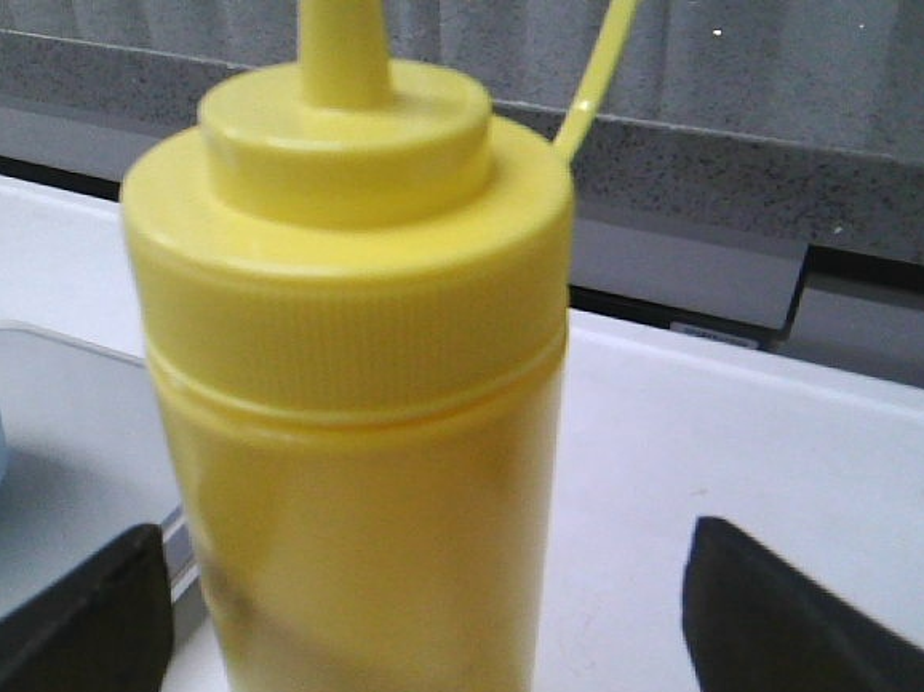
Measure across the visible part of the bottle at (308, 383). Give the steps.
Physical span ≈ 5.7 cm
Edges: (155, 383), (558, 383)
Span in the image = 558 - 155 = 403 px
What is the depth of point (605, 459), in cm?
29.9
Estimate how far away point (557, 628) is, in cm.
23.8
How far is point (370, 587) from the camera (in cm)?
11.3
